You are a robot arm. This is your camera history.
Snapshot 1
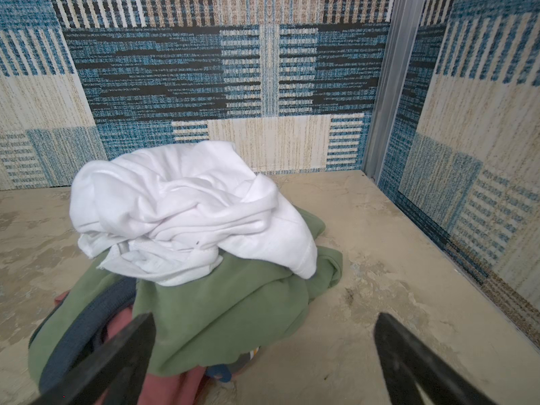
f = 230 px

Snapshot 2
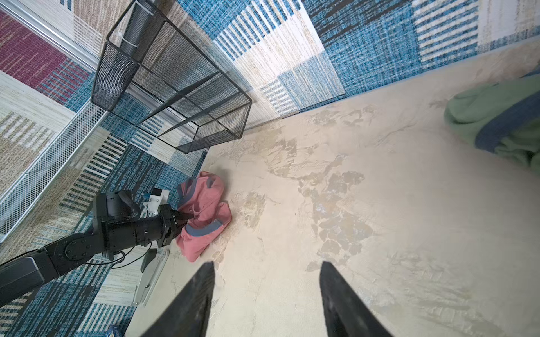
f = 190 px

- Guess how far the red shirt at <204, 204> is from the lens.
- That's 21 inches.
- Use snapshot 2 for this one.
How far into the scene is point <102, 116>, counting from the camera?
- Its depth is about 22 inches.
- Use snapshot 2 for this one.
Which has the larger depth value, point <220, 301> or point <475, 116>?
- Point <220, 301>, by depth.
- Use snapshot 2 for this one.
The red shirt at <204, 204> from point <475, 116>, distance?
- About 21 inches.
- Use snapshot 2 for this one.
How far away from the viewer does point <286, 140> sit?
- Close to 20 inches.
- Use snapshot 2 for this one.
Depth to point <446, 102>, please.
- The depth is 11 inches.
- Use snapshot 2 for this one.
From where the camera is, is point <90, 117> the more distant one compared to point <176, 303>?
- yep
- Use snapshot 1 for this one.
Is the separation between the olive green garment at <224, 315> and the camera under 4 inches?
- nope
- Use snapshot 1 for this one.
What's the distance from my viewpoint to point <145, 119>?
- Depth: 17 inches.
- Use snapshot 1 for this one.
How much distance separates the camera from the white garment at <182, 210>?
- I'd estimate 7 inches.
